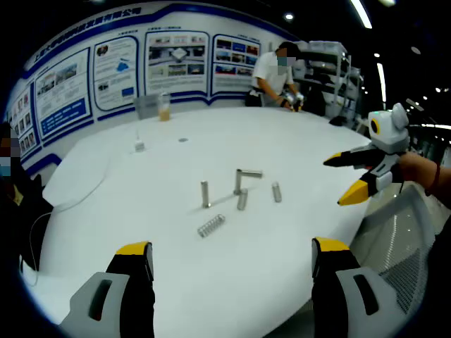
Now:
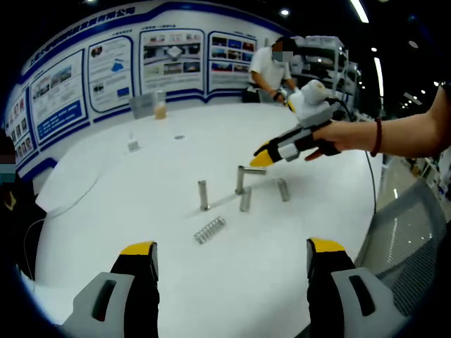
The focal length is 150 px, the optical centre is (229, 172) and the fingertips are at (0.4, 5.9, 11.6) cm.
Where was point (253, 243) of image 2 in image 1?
[248, 238]
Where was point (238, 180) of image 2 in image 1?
[236, 182]
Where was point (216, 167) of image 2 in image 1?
[216, 169]
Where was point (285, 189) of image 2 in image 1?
[278, 191]
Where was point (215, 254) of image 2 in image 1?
[215, 247]
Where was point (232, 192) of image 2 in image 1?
[230, 192]
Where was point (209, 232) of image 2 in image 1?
[210, 228]
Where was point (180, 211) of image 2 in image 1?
[184, 208]
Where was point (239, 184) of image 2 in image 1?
[237, 186]
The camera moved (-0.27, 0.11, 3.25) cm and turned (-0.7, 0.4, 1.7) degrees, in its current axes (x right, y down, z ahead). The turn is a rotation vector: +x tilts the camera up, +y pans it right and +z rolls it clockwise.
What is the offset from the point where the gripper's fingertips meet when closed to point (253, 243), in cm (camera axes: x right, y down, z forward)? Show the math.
Same point in image 1: (248, 238)
Lens distortion: small
Without the rotation = (248, 238) rotated by (0.7, -0.4, -1.7) degrees = (249, 235)
Parallax in y = 235 − 243 = -8 px, too small to triangulate
Depth by eye ≈ 19.8 cm
Right of the camera ≈ 3.5 cm
Down from the camera ≈ 10.3 cm
From the fingertips = (right, down, depth) − fingertips = (3.5, 10.3, 19.8) − (0.4, 5.9, 11.6) = (3.1, 4.4, 8.2) cm
Is that point where the fingertips would close? no
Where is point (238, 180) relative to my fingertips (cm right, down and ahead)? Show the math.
Same point in image 1: (236, 182)
Lens distortion: small
Without the rotation = (236, 182) rotated by (0.7, -0.4, -1.7) degrees = (235, 180)
Parallax in x = 235 − 238 = -3 px, too small to triangulate
Depth by eye ≈ 26.8 cm
Right of the camera = (x − centre x) × depth ÷ focal length = (238 − 229) × 26.8 ÷ 150 = 1.6 cm
Down from the camera = (y − centre y) × depth ÷ focal length = (180 − 172) × 26.8 ÷ 150 = 1.4 cm
From the fingertips = (right, down, depth) − fingertips = (1.6, 1.4, 26.8) − (0.4, 5.9, 11.6) = (1.2, -4.5, 15.2) cm
Is that point where the fingertips would close? no
